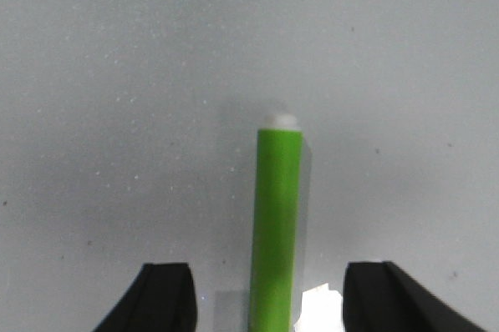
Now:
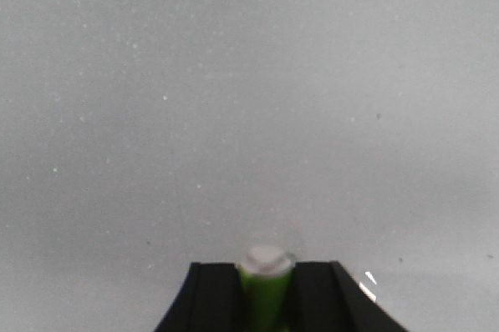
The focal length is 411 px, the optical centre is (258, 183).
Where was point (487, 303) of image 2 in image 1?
[445, 184]
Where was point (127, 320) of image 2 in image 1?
[152, 209]
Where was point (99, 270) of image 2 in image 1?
[130, 166]
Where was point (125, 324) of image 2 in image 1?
[151, 212]
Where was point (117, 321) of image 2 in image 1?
[144, 210]
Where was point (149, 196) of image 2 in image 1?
[171, 102]
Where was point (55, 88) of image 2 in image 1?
[100, 18]
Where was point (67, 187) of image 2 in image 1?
[106, 96]
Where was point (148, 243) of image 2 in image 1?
[170, 141]
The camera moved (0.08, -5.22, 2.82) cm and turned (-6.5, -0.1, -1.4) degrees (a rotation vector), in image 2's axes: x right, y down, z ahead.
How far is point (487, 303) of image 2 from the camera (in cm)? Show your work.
Match in image 1: (445, 184)
Lens distortion: small
Without the rotation = (445, 184) rotated by (6.5, 0.1, 1.4) degrees = (447, 142)
Disparity in y = 142 − 303 = -161 px
Pixels from centre = 142 − 183 = -41 px
Depth = (focal length × move down − pixels from centre × move ahead) / disparity = (411 × (-5.22) − (-41) × 2.82) / (-161) = (-2145.42 − (-115.62)) / (-161) = -2029.8 / (-161) = 12.6 cm
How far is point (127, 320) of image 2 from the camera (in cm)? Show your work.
Match in image 1: (152, 209)
Lens distortion: small
Without the rotation = (152, 209) rotated by (6.5, 0.1, 1.4) degrees = (153, 160)
Disparity in y = 160 − 320 = -160 px
Pixels from centre = 160 − 183 = -23 px
Depth = (focal length × move down − pixels from centre × move ahead) / disparity = (411 × (-5.22) − (-23) × 2.82) / (-160) = (-2145.42 − (-64.86)) / (-160) = -2080.56 / (-160) = 13.0 cm
